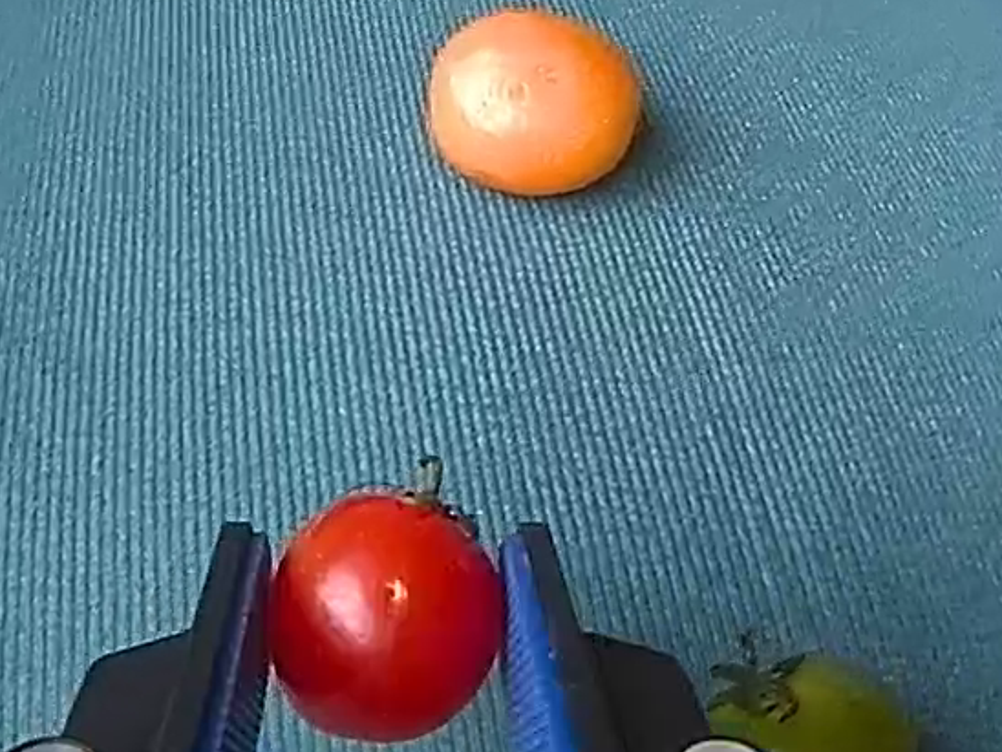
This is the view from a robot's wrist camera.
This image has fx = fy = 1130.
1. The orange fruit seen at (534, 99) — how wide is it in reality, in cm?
4.2 cm
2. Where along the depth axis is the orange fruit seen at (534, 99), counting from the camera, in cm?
20.8 cm
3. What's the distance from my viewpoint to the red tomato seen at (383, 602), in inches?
4.2 in
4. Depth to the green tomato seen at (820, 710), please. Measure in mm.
129 mm
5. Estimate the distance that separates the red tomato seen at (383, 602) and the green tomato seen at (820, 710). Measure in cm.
6.4 cm
